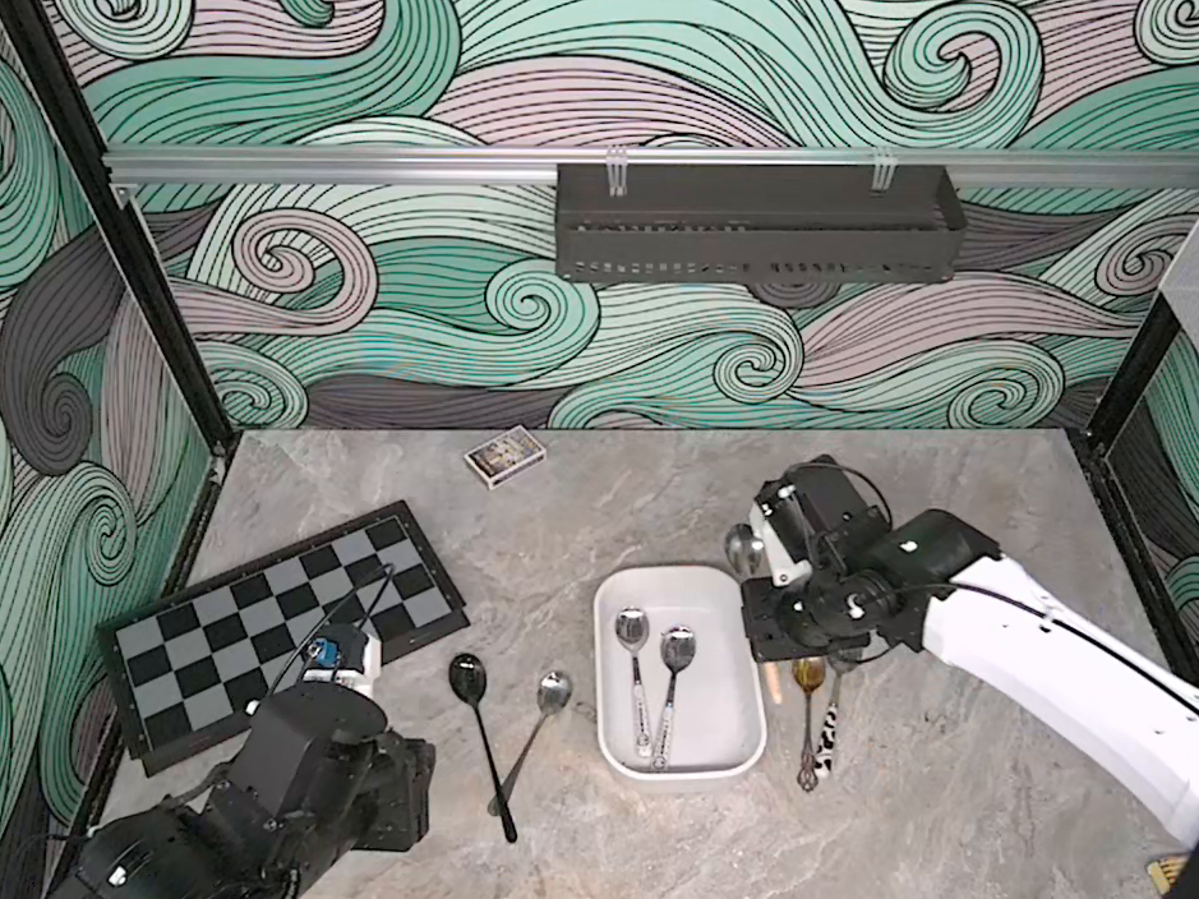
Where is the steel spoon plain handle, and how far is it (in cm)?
(554, 690), 97.3 cm
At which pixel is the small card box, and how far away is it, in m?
(501, 457), 1.191 m
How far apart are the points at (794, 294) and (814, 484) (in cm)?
54.7
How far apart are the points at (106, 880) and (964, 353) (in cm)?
107.6
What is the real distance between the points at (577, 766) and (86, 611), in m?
0.545
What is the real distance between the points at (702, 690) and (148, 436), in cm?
72.0
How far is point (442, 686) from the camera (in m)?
0.997
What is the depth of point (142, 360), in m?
1.098
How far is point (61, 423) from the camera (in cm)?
94.0
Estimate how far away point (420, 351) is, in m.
1.200
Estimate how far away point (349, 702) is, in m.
0.528
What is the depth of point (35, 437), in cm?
89.7
